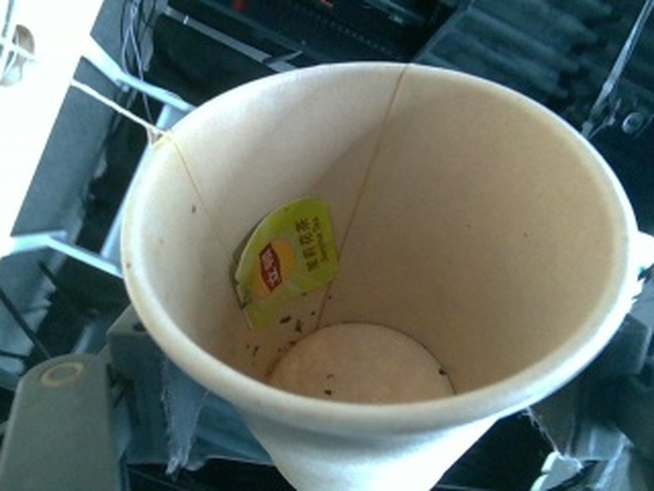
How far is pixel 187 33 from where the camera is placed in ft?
6.400

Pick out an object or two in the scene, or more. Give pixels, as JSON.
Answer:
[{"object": "paper cup", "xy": [383, 266]}]

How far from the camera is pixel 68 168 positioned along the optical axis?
5.859 ft

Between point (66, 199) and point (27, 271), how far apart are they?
336mm

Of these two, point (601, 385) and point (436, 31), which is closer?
point (601, 385)

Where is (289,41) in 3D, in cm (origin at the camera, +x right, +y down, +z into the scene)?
(-15.4, -82.7, 179.6)

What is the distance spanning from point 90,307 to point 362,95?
2140 millimetres

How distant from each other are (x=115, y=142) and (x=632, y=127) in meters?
2.380

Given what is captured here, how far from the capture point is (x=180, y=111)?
182.3 cm

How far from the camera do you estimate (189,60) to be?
1976 millimetres

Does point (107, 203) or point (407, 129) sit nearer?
point (407, 129)

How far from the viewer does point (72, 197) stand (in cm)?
191.6

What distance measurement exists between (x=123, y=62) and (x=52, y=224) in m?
0.746

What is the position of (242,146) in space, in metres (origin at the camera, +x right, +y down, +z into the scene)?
(-0.017, -0.019, 0.087)

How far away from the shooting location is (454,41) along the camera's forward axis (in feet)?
6.546

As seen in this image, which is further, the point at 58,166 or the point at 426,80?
the point at 58,166

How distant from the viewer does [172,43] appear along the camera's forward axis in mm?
1965

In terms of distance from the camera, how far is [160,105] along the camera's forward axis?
186.3 cm
